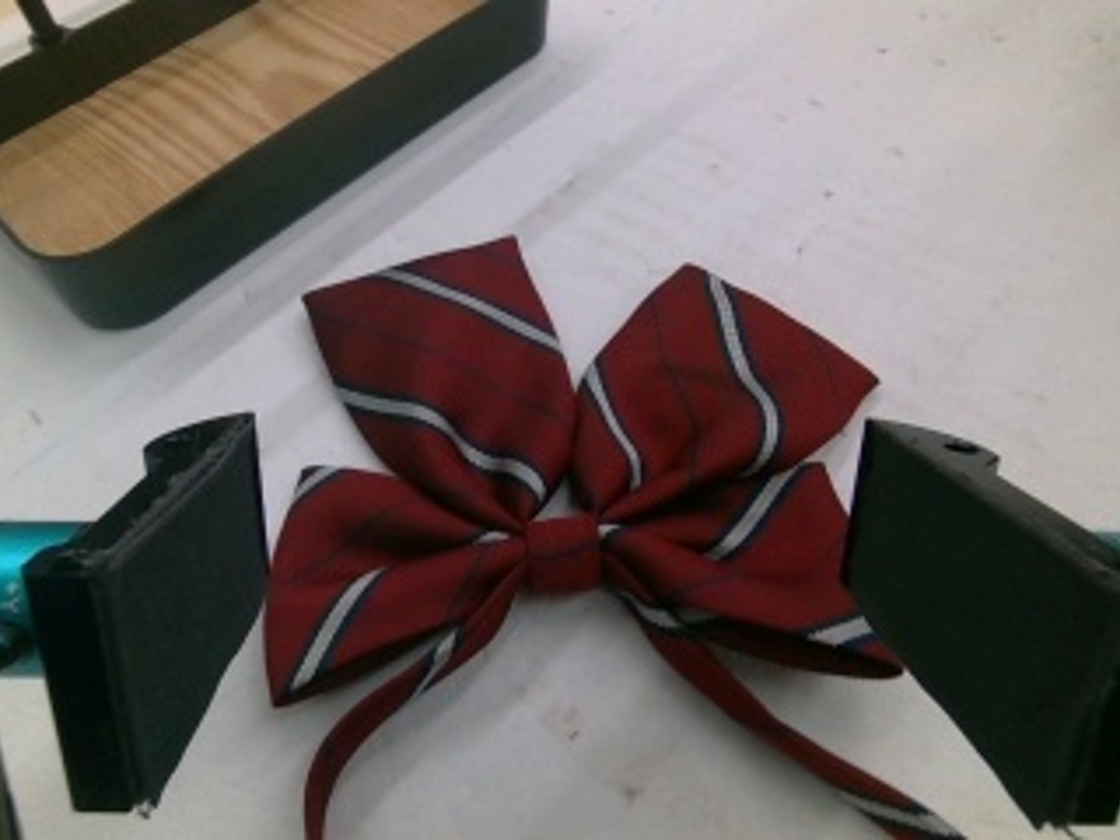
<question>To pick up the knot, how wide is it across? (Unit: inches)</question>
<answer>0.5 inches</answer>
